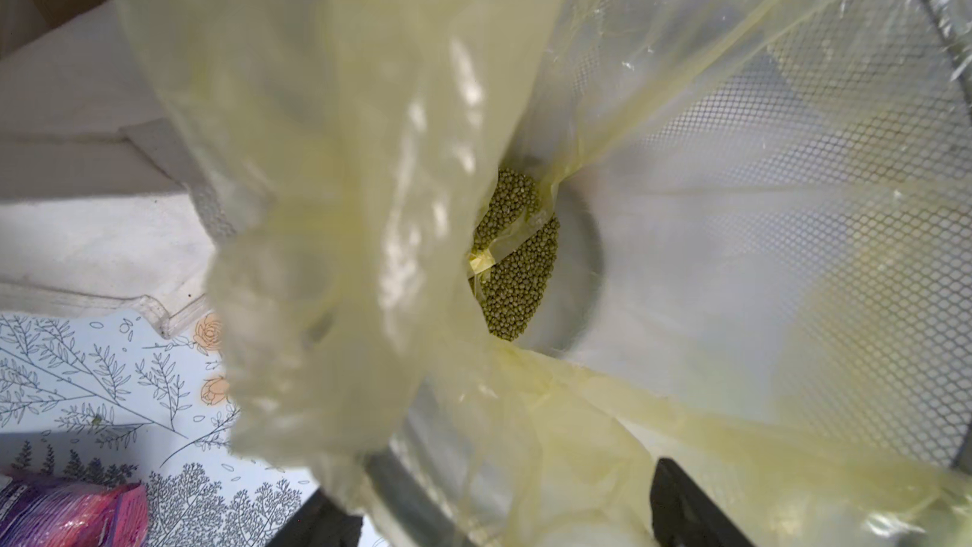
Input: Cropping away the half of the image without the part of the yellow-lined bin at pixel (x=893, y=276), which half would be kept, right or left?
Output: Right.
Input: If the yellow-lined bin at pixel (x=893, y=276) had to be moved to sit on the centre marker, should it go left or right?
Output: Left.
